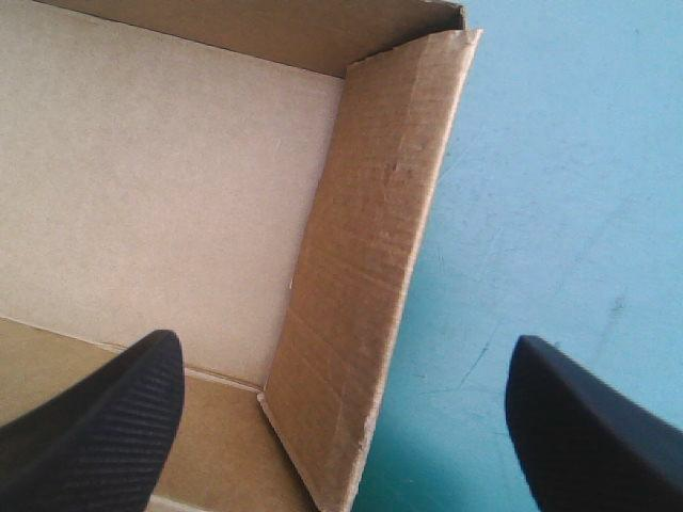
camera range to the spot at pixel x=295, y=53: 26.4 centimetres
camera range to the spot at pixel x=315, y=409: 21.4 centimetres
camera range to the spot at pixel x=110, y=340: 29.4 centimetres
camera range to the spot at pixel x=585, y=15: 28.2 centimetres
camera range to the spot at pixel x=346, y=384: 19.6 centimetres
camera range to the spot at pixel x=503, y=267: 28.4 centimetres
